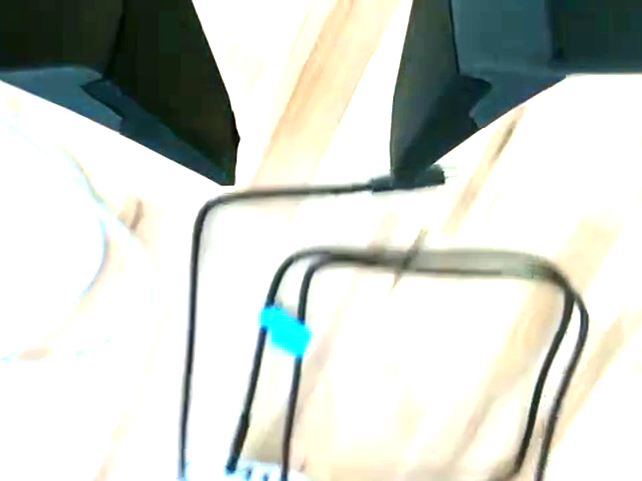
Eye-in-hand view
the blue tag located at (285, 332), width 18 millimetres
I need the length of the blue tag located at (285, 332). 33 millimetres
